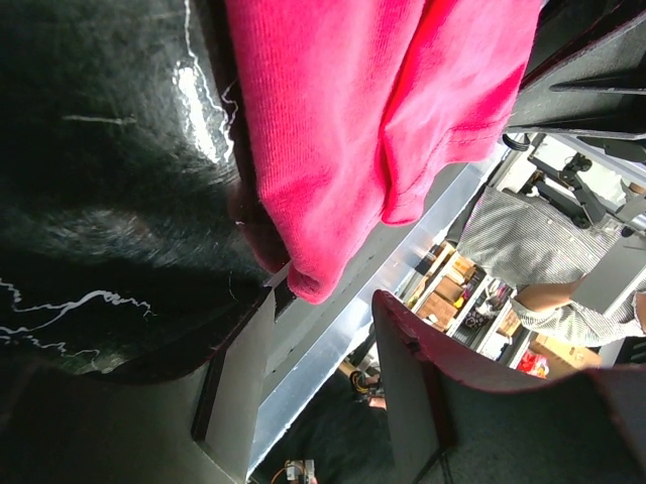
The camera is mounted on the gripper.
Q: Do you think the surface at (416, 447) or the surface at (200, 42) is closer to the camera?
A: The surface at (200, 42)
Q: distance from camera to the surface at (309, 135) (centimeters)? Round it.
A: 8 centimeters
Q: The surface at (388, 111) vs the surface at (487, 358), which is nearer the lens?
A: The surface at (487, 358)
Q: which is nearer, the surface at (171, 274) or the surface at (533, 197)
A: The surface at (171, 274)
